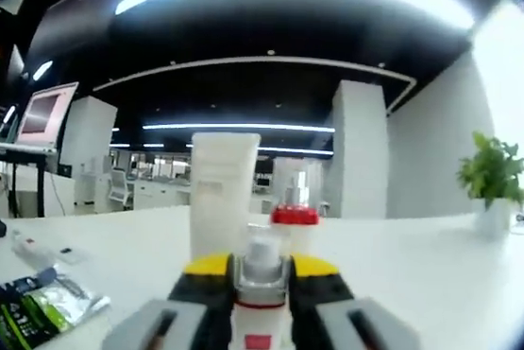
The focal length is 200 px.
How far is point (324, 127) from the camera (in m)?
4.581
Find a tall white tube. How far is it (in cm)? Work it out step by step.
Position in the image: (224, 193)
Edges: (190, 194), (251, 197)
Span in pixels = sqrt((251 - 190)^2 + (197 - 194)^2) = 61 px
True span: about 5.0 cm
Depth = focal length * true span / span in pixels = 200 * 5.0 / 61 = 16.4 cm
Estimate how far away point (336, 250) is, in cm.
42.6
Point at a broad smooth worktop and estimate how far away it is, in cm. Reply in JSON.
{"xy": [413, 267], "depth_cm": 26.6}
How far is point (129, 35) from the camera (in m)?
1.846
